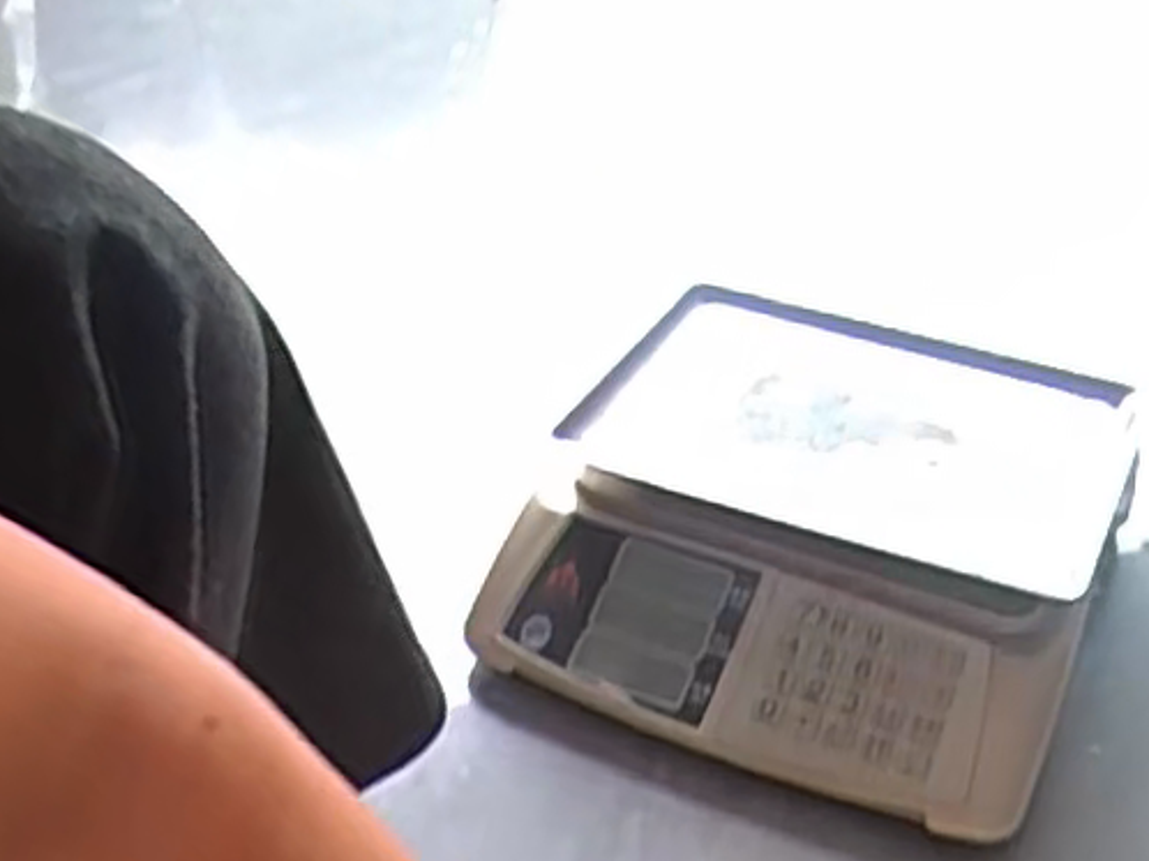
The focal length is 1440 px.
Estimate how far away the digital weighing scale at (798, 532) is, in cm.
91.1
